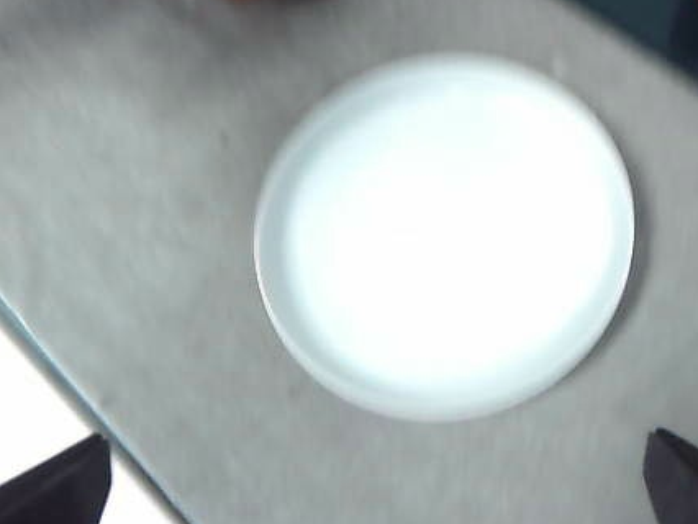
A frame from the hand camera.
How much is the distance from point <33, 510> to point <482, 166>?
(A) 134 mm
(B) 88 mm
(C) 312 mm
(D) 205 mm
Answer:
C
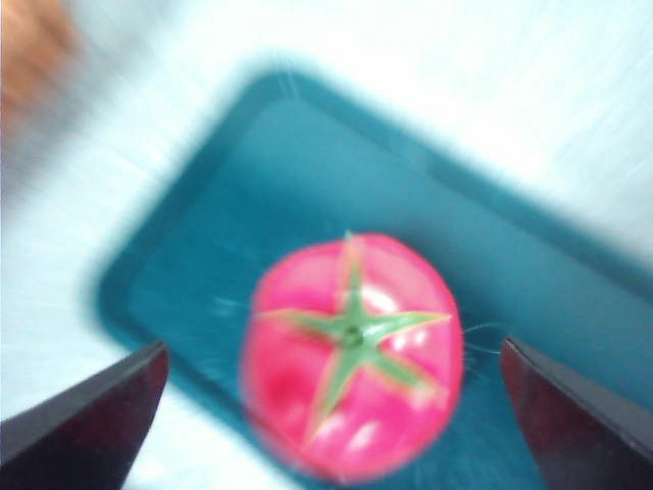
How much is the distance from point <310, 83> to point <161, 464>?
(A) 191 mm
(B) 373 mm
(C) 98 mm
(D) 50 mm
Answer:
A
